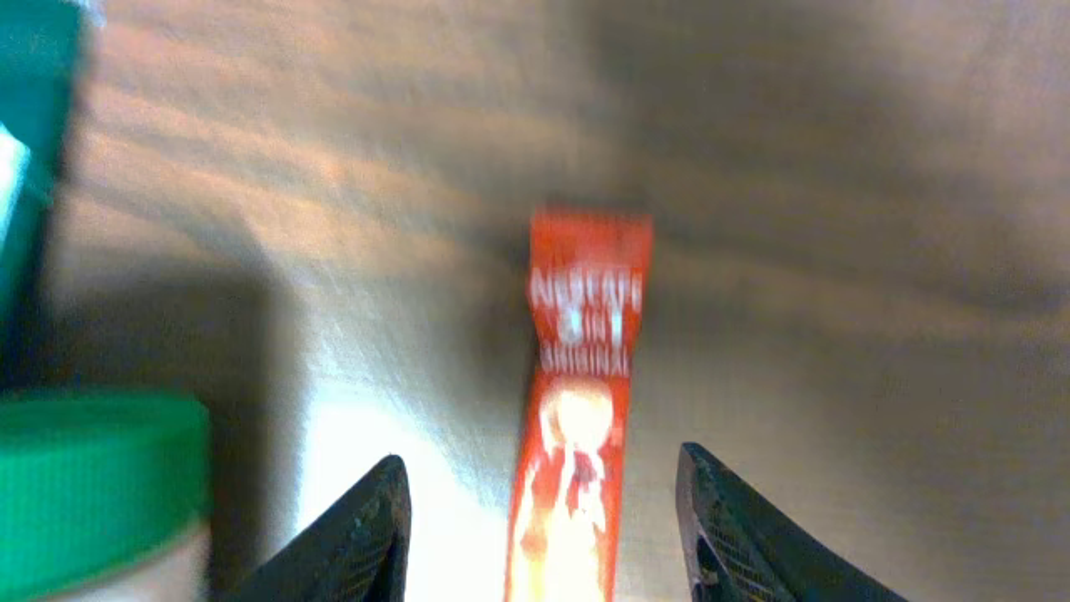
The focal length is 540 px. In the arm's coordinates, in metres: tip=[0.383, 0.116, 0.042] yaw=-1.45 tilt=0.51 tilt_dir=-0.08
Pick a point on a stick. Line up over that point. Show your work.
Stick: at (577, 402)
Going straight down, the gripper lands at: (507, 440)
Offset right in the picture ≈ 0.018 m
Offset up in the picture ≈ 0.012 m
Picture right, in the arm's axes = (cos(yaw), sin(yaw)) = (cos(-1.45), sin(-1.45)) = (0.121, -0.993)
Picture up, in the arm's axes = (-sin(yaw), cos(yaw)) = (0.993, 0.121)
Move = offset right · picture right + offset up · picture up = 0.018 · (0.121, -0.993) + 0.012 · (0.993, 0.121) = (0.014, -0.016) m
New position = tip + move = (0.383, 0.116) + (0.014, -0.016) = (0.397, 0.100) m
Length of the move = √(0.014² + (-0.016)²) = 0.021 m
Lined up already (within 0.02 m)? 0.021 ≥ 0.02, so no
